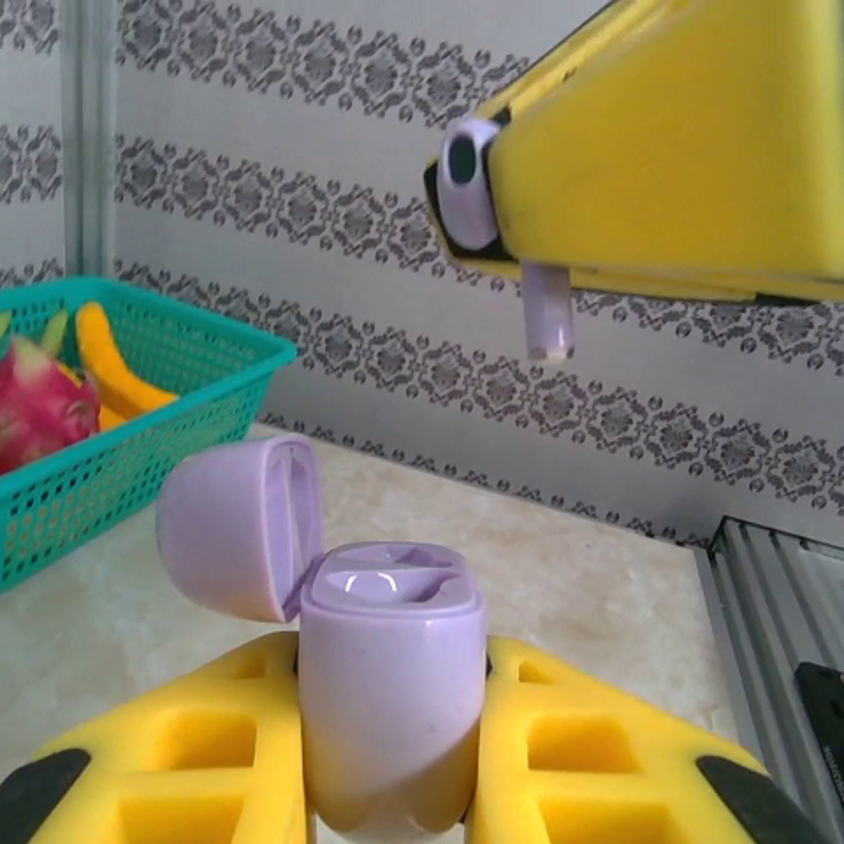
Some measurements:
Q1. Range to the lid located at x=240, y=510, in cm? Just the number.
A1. 8.2

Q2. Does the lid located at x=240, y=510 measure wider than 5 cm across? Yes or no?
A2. no

